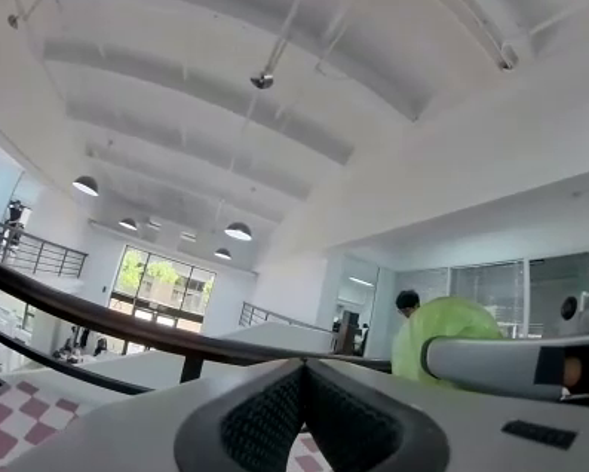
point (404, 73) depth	2.22 m
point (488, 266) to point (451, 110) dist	2.63 m
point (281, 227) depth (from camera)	6.76 m
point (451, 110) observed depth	2.05 m
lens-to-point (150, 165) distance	5.47 m
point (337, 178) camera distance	4.29 m
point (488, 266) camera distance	3.00 m
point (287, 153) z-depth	4.38 m
